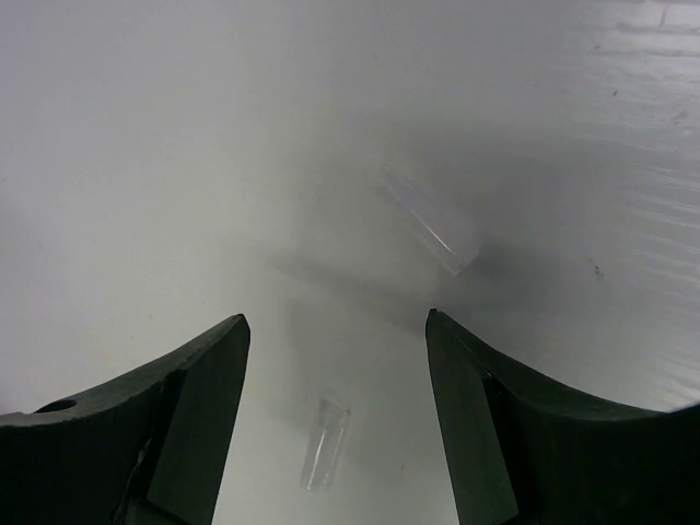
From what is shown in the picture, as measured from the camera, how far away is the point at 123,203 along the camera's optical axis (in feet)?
0.75

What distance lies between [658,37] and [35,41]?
28.2 centimetres

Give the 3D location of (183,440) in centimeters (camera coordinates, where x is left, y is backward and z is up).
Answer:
(3.6, -9.2, -3.8)

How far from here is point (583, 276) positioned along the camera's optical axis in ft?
0.43

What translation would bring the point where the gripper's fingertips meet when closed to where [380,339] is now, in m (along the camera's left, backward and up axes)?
(-0.016, -0.024, -0.010)

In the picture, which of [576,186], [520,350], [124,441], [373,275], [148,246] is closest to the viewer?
[124,441]

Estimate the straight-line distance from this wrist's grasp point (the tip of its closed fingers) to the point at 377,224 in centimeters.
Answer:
3.9

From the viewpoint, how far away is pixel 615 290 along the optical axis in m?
0.13

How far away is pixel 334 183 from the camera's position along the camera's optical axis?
0.17m

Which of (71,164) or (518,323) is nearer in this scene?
(518,323)

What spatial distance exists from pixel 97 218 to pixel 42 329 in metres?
0.13

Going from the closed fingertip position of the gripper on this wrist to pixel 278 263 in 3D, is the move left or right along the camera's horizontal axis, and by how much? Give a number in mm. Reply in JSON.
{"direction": "left", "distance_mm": 27}

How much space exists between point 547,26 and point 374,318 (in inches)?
4.40

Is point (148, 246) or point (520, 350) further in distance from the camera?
point (148, 246)

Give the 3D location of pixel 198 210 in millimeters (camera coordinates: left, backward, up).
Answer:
(72, -203, 26)

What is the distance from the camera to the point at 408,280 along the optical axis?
6.29 inches

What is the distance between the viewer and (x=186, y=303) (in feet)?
0.74

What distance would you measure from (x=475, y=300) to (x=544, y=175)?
0.153 feet

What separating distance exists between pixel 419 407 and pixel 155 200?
16.0 centimetres

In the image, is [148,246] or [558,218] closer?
[558,218]

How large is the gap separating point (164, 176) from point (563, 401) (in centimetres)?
19.7

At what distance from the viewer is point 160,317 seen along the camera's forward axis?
0.784ft

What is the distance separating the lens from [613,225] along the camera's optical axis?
124mm

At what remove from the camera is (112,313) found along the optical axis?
0.857ft

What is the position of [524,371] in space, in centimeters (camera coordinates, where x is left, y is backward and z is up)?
(-3.7, -9.2, -2.3)

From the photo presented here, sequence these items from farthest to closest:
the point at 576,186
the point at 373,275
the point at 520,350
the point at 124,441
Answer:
the point at 373,275, the point at 520,350, the point at 576,186, the point at 124,441

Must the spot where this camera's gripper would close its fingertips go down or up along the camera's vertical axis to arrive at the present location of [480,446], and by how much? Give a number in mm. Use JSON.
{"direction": "down", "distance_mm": 18}
